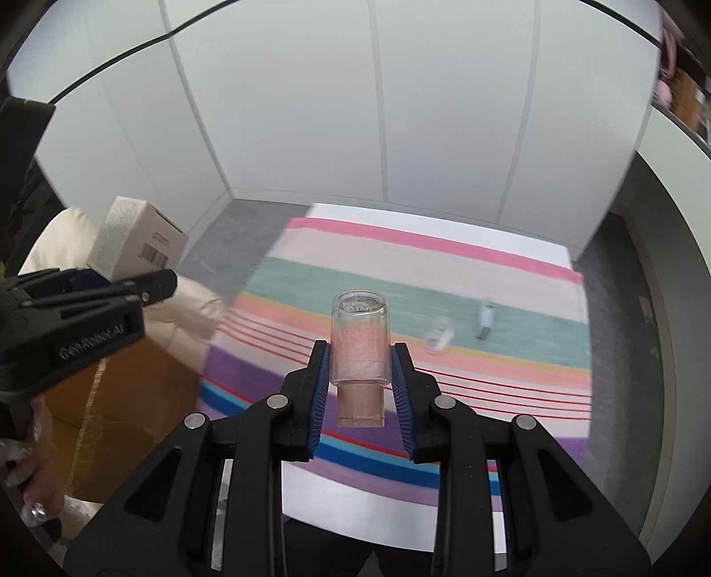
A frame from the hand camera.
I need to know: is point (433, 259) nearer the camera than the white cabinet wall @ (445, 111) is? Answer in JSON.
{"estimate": true}
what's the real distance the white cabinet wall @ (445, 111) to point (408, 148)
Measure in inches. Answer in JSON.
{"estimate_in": 7.8}
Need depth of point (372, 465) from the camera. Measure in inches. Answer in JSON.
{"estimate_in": 10.7}
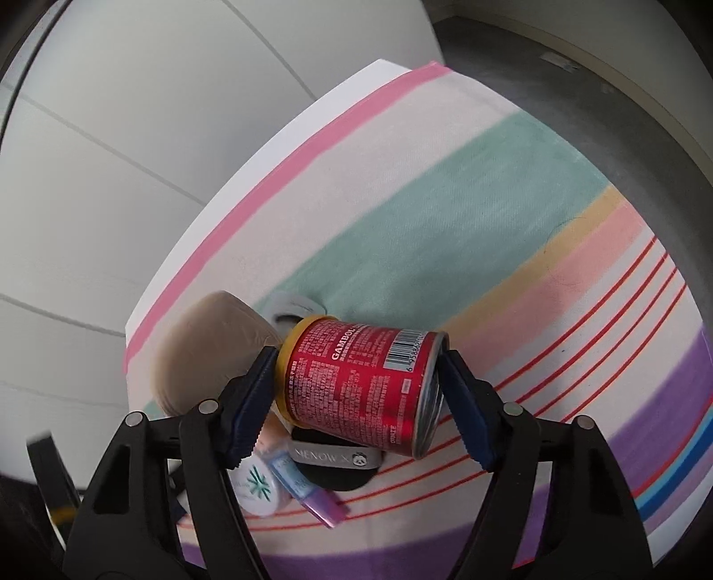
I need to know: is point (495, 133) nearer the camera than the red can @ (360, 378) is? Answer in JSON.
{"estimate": false}
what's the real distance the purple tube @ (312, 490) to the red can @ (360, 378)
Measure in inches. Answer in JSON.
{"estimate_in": 3.7}
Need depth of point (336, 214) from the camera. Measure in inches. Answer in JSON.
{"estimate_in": 6.8}
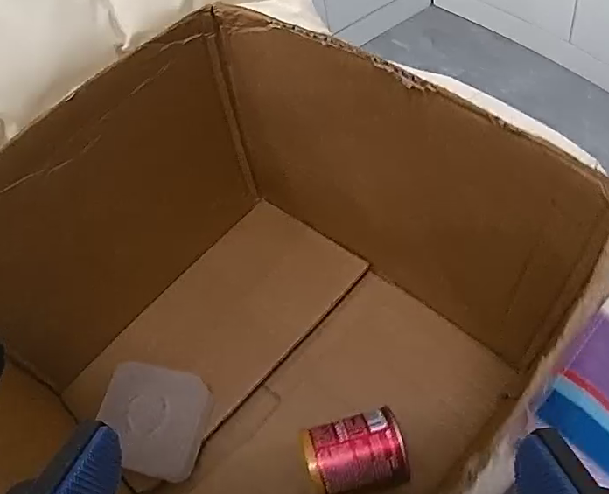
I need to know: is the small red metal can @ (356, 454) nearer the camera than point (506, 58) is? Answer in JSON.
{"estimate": true}
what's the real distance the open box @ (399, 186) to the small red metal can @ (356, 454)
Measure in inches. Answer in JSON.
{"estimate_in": 6.7}
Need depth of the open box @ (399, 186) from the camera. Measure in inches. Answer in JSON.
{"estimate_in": 13.4}
